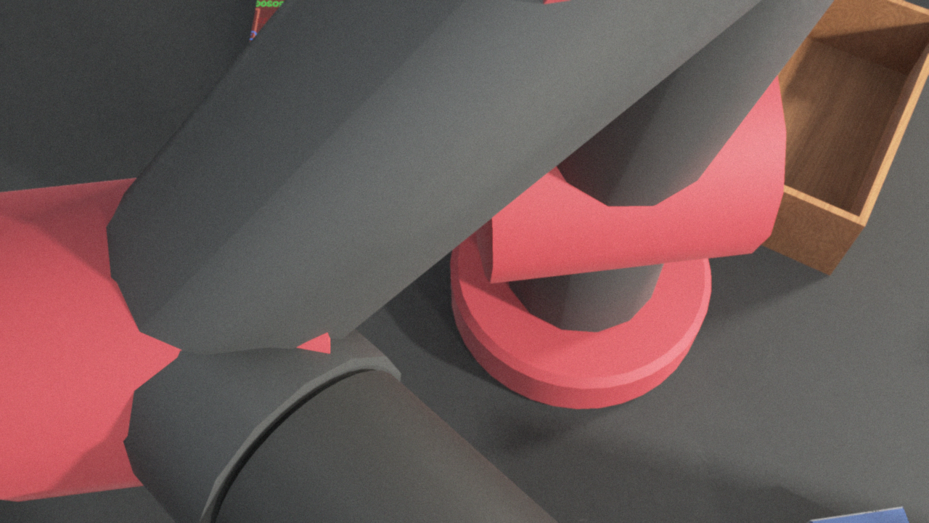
- Would you say the spot at 911,14 lies more than 20 cm from where the camera is?
- Yes.
- What distance is the spot at 580,373 from the camera at? Round it.
- ~44 cm.
- is the spot at 324,88 nearer to camera compared to the spot at 591,279
- Yes.
- Could you figure out which of the spot at 350,75 and the spot at 420,292 is farther away?
- The spot at 420,292.
- Please give distance of the spot at 350,75 from the spot at 420,292. Round it.
- ~30 cm.
- What's the z-distance of the spot at 520,158 from the camera? Round it.
- ~21 cm.
